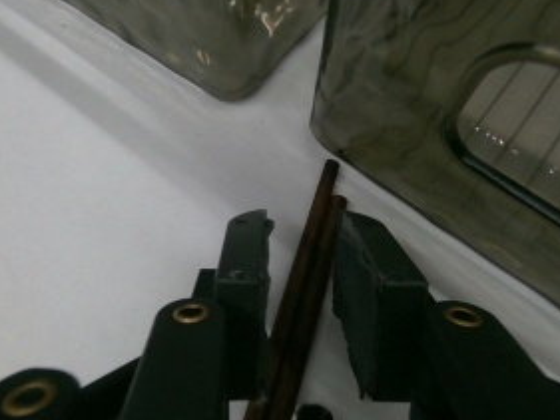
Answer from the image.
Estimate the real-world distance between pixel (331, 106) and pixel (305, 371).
0.065 metres
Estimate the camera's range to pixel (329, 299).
0.104 metres
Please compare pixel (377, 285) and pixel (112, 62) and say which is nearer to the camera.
pixel (377, 285)
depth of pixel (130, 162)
0.126 metres
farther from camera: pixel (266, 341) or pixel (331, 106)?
pixel (331, 106)
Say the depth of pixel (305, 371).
0.101 metres
